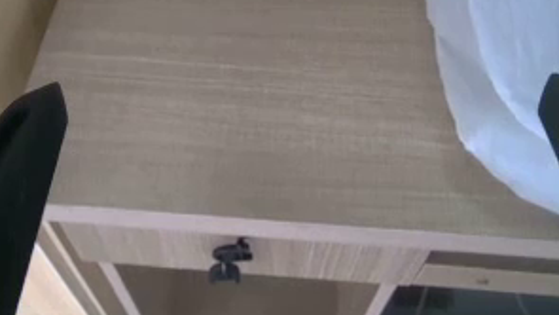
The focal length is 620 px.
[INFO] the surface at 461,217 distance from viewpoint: 41.4 centimetres
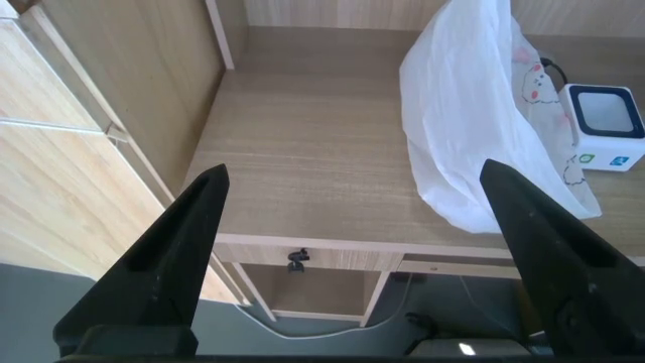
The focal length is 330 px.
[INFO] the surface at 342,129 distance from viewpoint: 50.6 centimetres
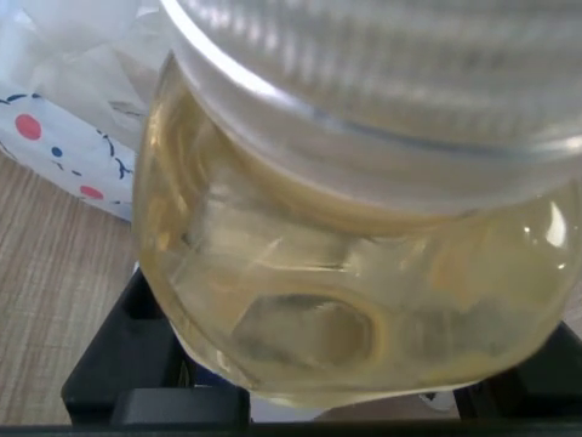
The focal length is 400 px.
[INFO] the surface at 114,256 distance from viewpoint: 24.8 centimetres
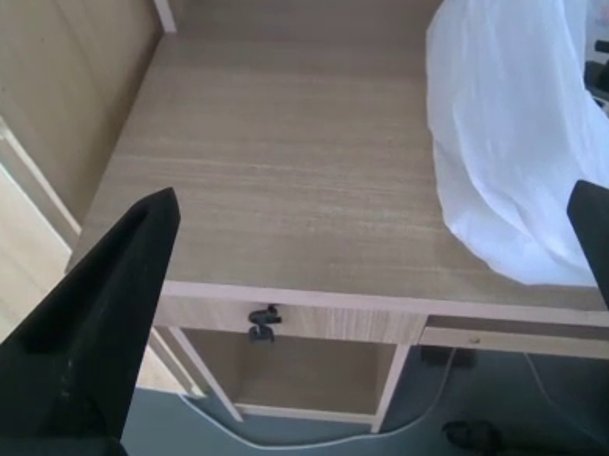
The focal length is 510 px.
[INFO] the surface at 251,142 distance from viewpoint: 49.8 centimetres
